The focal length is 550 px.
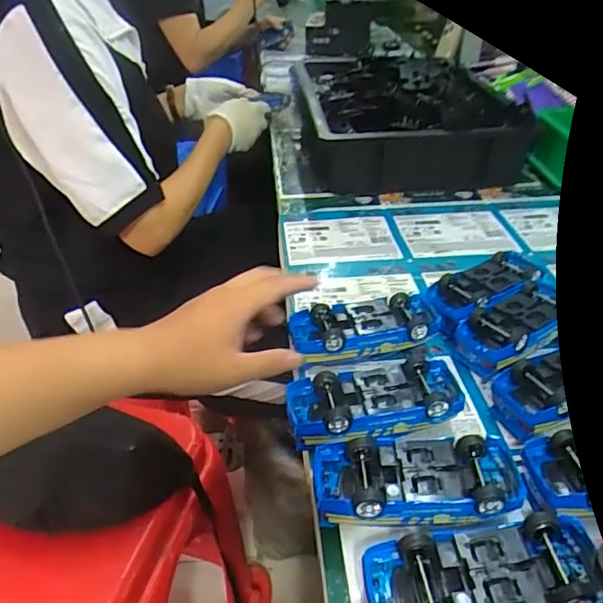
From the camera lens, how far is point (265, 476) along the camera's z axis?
1.186m

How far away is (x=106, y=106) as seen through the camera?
0.691 metres

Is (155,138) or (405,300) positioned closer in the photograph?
(405,300)

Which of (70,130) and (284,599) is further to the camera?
(284,599)

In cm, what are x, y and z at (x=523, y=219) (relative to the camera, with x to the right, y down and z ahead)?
(32.7, -12.0, 80.7)

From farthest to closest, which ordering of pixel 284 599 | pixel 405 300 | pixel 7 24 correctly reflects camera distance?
pixel 284 599 → pixel 7 24 → pixel 405 300

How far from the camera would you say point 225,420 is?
1.153m

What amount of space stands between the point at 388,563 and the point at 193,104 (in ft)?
3.205

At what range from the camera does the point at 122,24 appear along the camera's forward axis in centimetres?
81.9

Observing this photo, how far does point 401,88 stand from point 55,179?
2.152 feet

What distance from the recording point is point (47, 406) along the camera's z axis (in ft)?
1.268

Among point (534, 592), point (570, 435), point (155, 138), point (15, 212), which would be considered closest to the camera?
point (534, 592)

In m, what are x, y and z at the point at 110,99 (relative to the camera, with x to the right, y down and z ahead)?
(-0.241, -0.256, 0.696)

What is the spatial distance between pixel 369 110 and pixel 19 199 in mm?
635

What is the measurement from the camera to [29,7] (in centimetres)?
67.0

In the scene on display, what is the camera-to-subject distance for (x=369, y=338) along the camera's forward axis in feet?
1.591

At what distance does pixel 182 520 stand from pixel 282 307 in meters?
0.297

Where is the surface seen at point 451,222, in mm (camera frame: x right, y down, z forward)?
(212, -111, 774)

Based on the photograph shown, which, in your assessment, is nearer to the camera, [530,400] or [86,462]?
[530,400]

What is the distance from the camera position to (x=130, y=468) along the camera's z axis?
0.589 metres

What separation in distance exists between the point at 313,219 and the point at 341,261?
114mm

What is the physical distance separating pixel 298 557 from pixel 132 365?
879 millimetres

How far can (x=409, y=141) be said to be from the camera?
82.6 centimetres
